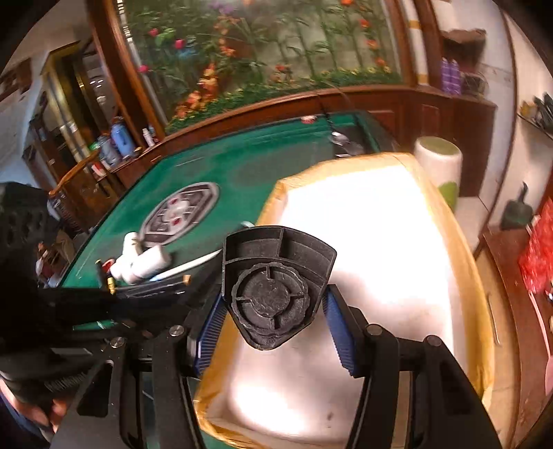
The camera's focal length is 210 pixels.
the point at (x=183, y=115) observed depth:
1.30 meters
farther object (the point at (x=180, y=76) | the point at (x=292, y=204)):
the point at (x=180, y=76)
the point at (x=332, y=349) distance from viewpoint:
0.14 meters
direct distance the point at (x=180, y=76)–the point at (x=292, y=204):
1.51 meters
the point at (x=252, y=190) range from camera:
0.36 meters
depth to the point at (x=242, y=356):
0.16 meters
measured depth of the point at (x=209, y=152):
0.61 meters
